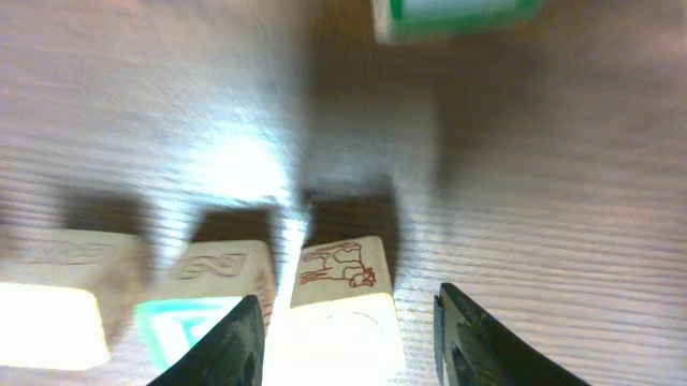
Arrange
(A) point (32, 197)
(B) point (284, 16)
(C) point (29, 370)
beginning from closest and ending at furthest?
(B) point (284, 16) → (A) point (32, 197) → (C) point (29, 370)

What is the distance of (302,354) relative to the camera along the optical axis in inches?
4.20

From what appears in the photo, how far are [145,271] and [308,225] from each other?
0.208 ft

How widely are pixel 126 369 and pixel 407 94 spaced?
0.165m

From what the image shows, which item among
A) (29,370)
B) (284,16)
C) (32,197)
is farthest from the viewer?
(29,370)

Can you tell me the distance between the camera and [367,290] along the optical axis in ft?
0.326

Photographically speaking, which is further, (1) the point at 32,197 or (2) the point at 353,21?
(1) the point at 32,197

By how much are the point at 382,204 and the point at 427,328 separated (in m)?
0.061

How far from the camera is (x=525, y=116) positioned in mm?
108

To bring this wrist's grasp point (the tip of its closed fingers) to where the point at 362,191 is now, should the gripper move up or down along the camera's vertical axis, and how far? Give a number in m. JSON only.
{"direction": "up", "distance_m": 0.035}

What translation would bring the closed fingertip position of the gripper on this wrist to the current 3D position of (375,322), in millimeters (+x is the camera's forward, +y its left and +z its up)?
(7, -10, -3)

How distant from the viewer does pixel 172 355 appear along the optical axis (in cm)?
10.6

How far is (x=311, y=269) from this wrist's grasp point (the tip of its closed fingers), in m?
0.022

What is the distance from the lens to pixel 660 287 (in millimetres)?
135

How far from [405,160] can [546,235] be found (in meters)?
0.061

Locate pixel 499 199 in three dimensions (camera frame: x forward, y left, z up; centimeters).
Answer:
(11.9, -5.5, -0.3)

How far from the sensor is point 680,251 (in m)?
0.128

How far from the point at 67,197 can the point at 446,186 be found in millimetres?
129

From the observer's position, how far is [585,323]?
142mm

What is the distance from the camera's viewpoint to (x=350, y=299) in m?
0.098

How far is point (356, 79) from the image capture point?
104 mm

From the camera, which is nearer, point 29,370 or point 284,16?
point 284,16

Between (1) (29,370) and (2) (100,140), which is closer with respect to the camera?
(2) (100,140)

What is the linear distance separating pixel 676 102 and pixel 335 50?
0.349 ft

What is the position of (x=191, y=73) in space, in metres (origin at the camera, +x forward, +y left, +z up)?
(0.102, 0.044, 0.035)

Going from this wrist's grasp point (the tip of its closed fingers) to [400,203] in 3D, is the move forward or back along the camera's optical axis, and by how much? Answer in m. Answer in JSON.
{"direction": "forward", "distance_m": 0.025}

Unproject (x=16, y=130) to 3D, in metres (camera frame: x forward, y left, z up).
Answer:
(0.109, 0.102, 0.019)
